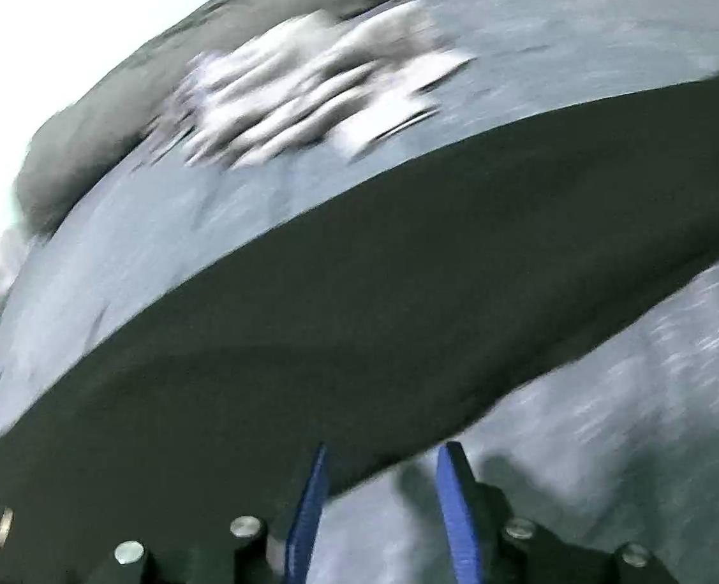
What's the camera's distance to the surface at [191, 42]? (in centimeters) roughly 64.2 centimeters
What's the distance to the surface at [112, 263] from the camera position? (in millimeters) roughly 456 millimeters
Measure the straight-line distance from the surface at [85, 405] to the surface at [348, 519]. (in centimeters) roughly 27.4 centimeters
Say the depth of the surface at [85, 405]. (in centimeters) roughly 28.2 centimeters
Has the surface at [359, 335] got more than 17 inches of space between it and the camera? no
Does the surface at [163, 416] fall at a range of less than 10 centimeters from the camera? no
